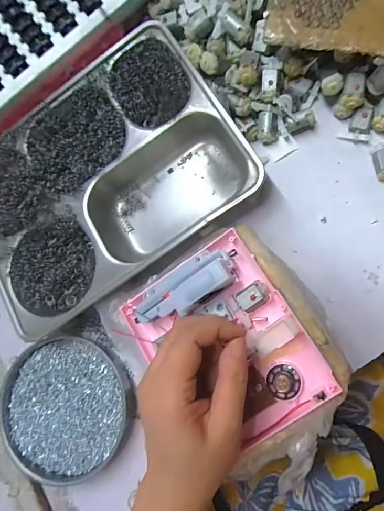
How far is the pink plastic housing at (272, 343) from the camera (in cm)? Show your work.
Opposite edges: (177, 265), (281, 431)
Physical span: about 16.9 cm
Span in pixels = sqrt((281 - 177)^2 + (431 - 265)^2) = 196 px
Focal length: about 340 px
Distance from the camera = focal length * physical span / span in pixels = 340 * 16.9 / 196 = 29.3 cm
